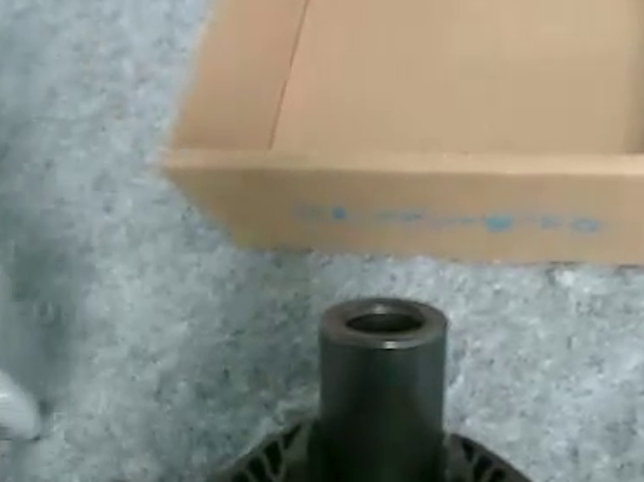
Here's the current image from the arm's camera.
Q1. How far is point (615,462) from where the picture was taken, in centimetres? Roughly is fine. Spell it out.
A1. nineteen centimetres

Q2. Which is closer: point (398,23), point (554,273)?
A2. point (554,273)

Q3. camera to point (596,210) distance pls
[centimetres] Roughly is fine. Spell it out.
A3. nineteen centimetres

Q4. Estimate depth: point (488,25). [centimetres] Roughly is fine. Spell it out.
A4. twenty-six centimetres

